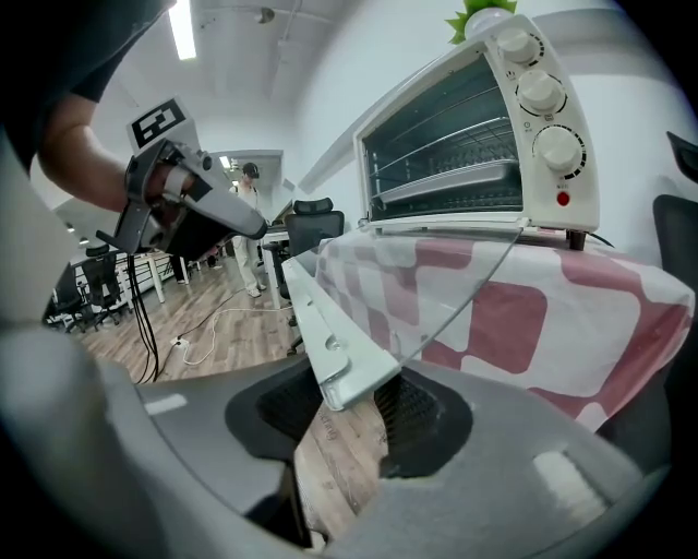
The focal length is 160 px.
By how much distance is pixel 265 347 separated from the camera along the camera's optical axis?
3.520 feet

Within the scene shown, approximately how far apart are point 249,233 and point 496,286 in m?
0.227

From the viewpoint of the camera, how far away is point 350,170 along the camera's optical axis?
129.6cm

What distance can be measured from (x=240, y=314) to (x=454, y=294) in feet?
6.168

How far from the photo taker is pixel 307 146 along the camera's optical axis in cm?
174.5

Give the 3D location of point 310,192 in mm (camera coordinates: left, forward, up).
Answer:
(584, 2329, 1272)

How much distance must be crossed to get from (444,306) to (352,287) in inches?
7.84

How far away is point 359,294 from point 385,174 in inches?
12.41

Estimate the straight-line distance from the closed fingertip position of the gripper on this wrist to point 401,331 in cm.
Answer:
14.8

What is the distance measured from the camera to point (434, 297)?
0.553 feet

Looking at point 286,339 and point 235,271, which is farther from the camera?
point 235,271

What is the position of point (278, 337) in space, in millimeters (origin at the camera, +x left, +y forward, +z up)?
(544, 1183, -483)

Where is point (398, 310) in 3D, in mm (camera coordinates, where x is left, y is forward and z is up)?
(-71, 225, -49)

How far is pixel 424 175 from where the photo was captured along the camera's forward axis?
0.432m

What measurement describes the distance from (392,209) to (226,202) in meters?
0.354

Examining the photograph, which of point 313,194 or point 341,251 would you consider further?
point 313,194

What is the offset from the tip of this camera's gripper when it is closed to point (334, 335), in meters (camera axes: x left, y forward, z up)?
(0.002, -0.005, 0.015)

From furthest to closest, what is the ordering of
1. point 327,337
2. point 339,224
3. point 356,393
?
point 339,224 → point 327,337 → point 356,393

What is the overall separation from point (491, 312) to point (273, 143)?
10.691 ft

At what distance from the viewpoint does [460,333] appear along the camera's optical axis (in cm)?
14.4

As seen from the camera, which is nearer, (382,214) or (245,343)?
(382,214)

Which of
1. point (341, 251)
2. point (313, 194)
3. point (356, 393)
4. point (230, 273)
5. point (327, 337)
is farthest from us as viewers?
point (230, 273)

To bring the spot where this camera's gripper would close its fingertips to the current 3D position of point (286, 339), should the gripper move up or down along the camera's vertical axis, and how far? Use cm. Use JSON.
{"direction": "down", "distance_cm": 42.8}

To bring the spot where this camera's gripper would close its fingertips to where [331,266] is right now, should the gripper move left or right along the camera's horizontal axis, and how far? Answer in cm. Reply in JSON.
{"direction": "left", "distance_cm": 3.8}

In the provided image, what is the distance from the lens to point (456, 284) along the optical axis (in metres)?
0.144

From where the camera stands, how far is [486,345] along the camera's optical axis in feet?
0.394

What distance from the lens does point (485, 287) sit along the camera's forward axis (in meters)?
0.118
